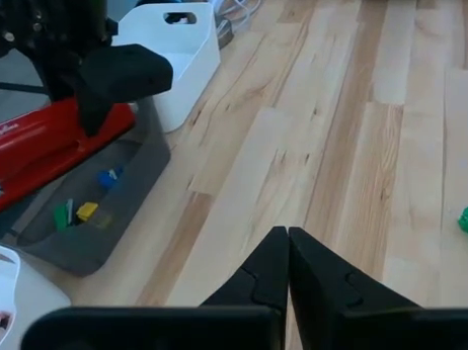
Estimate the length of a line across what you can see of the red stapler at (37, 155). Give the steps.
Actual span ~ 5.9 cm
Edges: (19, 117), (50, 181)
Span in the image = sqrt((50 - 19)**2 + (181 - 117)**2) = 71 px
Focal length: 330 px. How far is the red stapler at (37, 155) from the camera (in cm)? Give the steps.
Depth = focal length * actual span / span in the image = 330 * 5.9 / 71 = 27.4 cm
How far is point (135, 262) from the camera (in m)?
0.322
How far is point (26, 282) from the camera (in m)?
0.249
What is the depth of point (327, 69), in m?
0.462
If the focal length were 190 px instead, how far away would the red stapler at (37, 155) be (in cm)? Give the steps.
Depth = focal length * actual span / span in the image = 190 * 5.9 / 71 = 15.8 cm
